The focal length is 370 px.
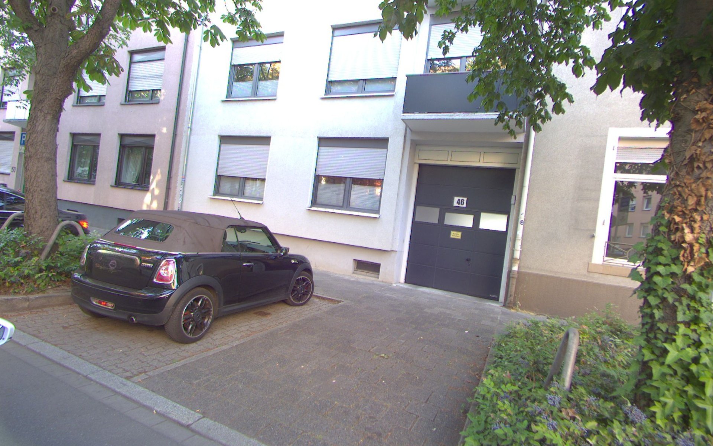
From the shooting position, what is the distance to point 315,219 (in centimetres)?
1001

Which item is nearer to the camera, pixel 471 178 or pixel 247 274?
pixel 247 274

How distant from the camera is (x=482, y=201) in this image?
891 cm

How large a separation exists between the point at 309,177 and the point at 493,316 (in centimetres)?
583

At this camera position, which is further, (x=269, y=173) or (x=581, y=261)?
(x=269, y=173)

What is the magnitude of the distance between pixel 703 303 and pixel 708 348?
246mm

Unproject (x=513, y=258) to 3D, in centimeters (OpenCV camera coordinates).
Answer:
(339, 53, 797)

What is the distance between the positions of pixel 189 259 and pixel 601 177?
762 cm

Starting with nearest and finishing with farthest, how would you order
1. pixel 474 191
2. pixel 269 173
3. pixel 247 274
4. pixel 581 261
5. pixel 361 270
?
pixel 247 274 < pixel 581 261 < pixel 474 191 < pixel 361 270 < pixel 269 173

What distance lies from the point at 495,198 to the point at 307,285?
5.03 m

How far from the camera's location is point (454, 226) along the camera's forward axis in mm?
9150

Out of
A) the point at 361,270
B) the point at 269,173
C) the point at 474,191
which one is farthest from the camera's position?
the point at 269,173

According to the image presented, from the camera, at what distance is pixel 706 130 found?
7.07 ft

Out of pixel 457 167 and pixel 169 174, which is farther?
pixel 169 174

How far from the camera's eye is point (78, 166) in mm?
15657

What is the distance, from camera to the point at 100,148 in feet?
46.5

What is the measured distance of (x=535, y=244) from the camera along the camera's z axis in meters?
7.82

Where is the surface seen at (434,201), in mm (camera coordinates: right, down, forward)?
(1945, -778, 9373)

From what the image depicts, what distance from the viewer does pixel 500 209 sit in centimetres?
872

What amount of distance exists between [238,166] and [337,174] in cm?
350

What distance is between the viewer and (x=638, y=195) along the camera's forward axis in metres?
13.5

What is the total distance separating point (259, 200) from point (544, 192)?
766 cm

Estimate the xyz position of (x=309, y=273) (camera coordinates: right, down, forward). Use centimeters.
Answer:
(-90, 72, 678)
